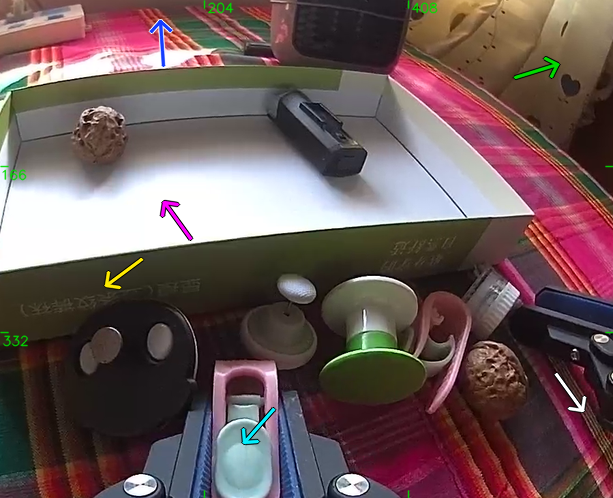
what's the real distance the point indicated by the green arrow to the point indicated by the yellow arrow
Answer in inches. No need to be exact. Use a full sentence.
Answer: The direct distance between the point indicated by the green arrow and the point indicated by the yellow arrow works out to 37in.
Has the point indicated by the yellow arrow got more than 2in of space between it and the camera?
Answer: yes
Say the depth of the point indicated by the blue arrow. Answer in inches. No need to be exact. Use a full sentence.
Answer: The range from the camera to the point indicated by the blue arrow is 16in.
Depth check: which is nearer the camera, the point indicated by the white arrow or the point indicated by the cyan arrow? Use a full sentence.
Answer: Of the point indicated by the white arrow and the point indicated by the cyan arrow, the lower depth value goes to the point indicated by the cyan arrow.
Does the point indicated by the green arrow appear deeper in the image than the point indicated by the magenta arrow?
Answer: yes
